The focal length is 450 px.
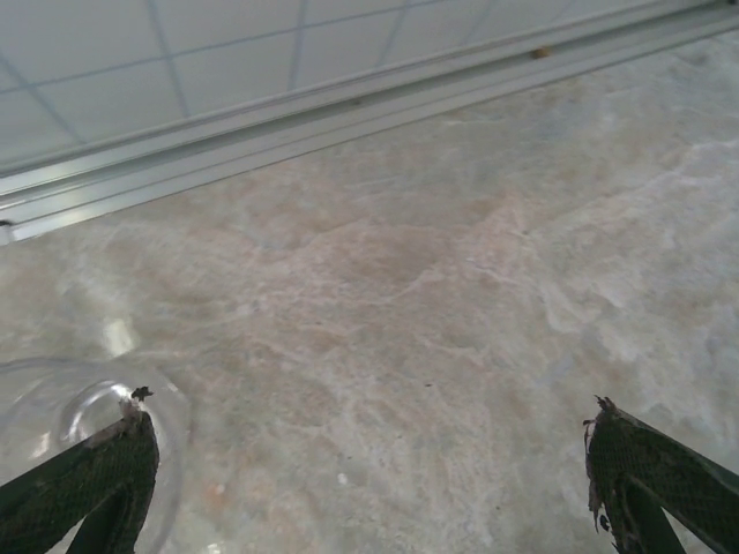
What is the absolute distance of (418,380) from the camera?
265mm

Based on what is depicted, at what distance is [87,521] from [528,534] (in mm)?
263

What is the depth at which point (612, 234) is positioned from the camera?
307mm

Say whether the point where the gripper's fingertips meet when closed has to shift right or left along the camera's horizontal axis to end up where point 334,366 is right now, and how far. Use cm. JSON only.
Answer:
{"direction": "left", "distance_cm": 2.0}

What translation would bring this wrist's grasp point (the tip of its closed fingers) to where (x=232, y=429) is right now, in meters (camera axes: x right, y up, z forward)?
(-0.073, -0.047, 0.144)

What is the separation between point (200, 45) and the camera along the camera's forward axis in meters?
0.23

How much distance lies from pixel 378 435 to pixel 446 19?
10.40 inches

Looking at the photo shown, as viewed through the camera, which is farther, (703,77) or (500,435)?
(703,77)

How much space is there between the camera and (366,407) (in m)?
0.26

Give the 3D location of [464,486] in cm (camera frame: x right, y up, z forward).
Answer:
(5.7, -12.2, 26.4)

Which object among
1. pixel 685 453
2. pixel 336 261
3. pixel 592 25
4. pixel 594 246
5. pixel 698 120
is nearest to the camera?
pixel 685 453

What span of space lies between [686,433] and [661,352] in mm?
57

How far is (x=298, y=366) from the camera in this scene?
0.25 metres

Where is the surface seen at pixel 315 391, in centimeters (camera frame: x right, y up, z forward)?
(-2.9, -6.2, 25.1)

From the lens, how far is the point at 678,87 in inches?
13.18

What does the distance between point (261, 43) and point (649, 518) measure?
259mm

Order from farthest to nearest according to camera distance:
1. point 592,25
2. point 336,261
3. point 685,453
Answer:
point 592,25, point 336,261, point 685,453

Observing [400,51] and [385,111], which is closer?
[385,111]

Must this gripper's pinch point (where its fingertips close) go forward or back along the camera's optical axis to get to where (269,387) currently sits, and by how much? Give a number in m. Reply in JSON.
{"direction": "forward", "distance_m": 0.150}

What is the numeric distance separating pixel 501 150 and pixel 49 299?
0.27 metres

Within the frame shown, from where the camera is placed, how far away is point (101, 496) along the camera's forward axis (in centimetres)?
7.7

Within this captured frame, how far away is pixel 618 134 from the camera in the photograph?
1.041 feet

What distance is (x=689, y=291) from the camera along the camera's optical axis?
31.7 cm

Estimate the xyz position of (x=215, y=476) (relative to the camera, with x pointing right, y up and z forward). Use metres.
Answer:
(-0.080, -0.103, 0.235)

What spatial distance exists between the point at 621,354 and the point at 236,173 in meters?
0.27

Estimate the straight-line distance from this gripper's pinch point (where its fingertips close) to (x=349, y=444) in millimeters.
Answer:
168

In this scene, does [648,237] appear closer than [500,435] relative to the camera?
No
